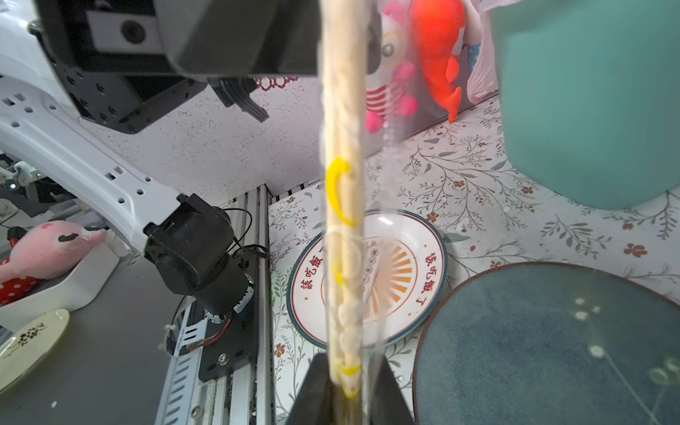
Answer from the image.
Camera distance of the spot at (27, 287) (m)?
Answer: 0.562 metres.
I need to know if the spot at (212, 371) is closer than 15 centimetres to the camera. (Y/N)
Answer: N.
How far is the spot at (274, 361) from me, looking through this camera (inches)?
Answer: 13.3 inches.
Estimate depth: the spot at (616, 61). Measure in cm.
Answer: 23.1 centimetres.
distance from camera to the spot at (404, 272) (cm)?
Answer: 35.4 centimetres.
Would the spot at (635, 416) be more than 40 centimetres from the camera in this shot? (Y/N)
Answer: N.
